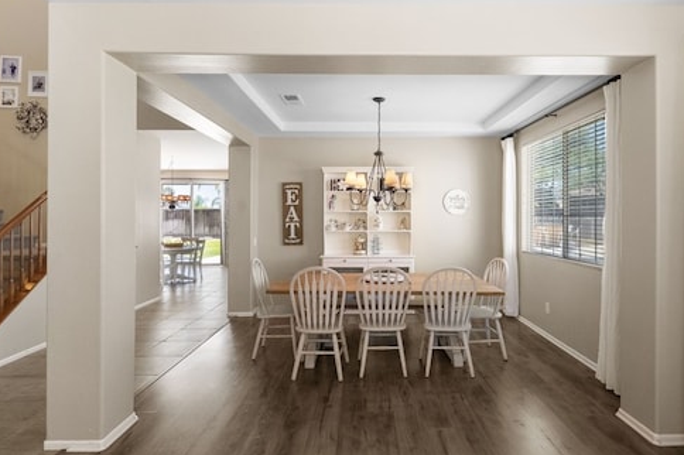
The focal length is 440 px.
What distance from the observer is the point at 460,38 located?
102 inches

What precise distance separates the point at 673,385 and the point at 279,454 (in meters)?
2.36

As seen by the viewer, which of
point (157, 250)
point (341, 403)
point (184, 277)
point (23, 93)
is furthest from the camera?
point (184, 277)

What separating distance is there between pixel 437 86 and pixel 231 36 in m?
2.43

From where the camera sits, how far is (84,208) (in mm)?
2580

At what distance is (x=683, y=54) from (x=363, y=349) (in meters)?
3.06

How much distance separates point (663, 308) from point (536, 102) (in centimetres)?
257

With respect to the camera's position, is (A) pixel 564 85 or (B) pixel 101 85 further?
(A) pixel 564 85

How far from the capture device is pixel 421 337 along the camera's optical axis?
498 centimetres

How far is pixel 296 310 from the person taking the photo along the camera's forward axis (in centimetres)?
378

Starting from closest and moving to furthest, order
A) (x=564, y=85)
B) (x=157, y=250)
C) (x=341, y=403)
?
1. (x=341, y=403)
2. (x=564, y=85)
3. (x=157, y=250)

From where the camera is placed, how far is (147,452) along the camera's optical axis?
8.42ft

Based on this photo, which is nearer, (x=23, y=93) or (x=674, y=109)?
(x=674, y=109)

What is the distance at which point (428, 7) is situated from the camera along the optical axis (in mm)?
2588

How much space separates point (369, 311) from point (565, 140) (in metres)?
2.86

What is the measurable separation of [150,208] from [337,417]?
222 inches

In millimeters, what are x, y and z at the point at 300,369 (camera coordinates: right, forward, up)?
(-377, 3988, -1285)

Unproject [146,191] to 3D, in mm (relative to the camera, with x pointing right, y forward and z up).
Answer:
(-3208, 7203, 592)

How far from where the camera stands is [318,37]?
8.54 ft

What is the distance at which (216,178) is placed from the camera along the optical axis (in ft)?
40.3

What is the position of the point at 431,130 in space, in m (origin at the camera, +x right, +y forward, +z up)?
(1.25, 6.02, 1.34)

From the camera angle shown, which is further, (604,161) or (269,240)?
(269,240)

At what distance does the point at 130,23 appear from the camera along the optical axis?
2.62m
